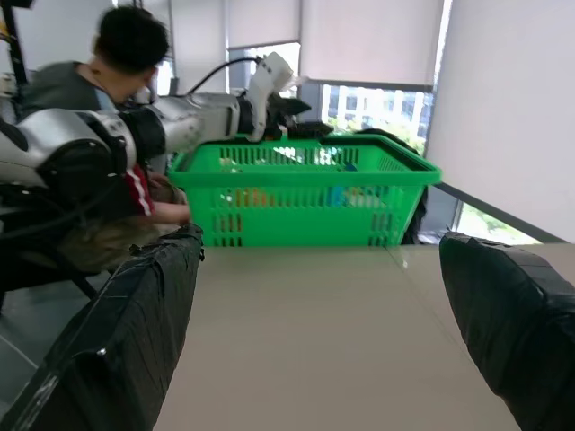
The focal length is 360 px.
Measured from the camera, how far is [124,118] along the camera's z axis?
1.172ft

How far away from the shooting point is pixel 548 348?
0.06m

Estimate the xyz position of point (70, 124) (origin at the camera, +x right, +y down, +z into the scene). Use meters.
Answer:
(-0.188, -0.080, 0.310)

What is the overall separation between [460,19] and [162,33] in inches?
32.72

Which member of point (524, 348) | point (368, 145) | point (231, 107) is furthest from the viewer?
point (368, 145)

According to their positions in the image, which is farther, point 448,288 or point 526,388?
point 448,288

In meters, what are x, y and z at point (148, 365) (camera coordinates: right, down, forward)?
(-0.025, 0.028, 0.065)

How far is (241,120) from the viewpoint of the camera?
1.551 feet

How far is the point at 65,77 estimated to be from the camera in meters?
0.93

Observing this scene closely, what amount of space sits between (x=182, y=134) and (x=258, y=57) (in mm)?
145

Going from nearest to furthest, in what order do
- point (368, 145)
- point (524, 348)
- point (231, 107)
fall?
1. point (524, 348)
2. point (231, 107)
3. point (368, 145)

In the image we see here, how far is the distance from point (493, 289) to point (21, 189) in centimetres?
35.8

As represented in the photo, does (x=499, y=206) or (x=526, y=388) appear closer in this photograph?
(x=526, y=388)

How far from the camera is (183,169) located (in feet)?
1.62

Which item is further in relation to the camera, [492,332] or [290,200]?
[290,200]

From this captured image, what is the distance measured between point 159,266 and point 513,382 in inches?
2.96

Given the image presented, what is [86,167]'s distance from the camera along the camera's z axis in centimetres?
31.1

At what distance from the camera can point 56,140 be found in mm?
295

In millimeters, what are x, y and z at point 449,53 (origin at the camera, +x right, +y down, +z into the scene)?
(501, -487, 1056)

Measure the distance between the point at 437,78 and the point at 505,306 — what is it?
1222 millimetres

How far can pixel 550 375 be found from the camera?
6.1 cm

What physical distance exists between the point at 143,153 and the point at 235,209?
0.15 metres

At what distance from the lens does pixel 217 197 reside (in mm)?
461
